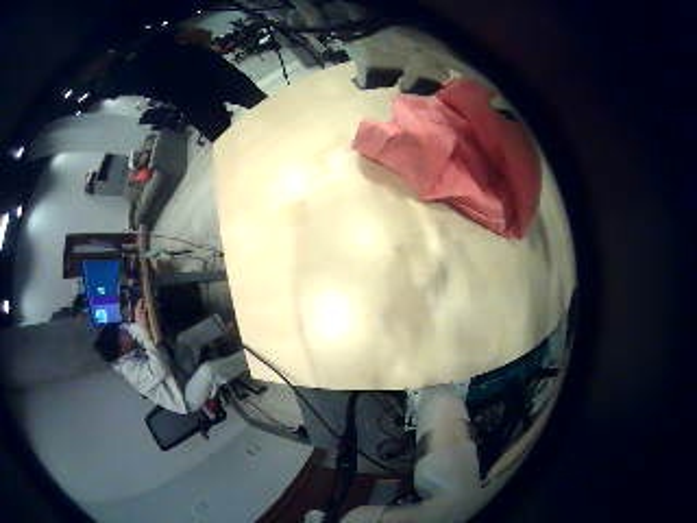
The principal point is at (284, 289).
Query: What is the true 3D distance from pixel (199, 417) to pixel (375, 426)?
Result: 145.4 centimeters.
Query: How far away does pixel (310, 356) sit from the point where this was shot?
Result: 30.6 centimeters.
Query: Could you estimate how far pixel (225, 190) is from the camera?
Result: 39.3 centimeters.
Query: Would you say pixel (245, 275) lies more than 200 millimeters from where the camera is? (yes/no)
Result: Yes.
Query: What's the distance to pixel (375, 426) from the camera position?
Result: 36.6 centimeters.
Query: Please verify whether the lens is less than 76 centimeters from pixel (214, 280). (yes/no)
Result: No.
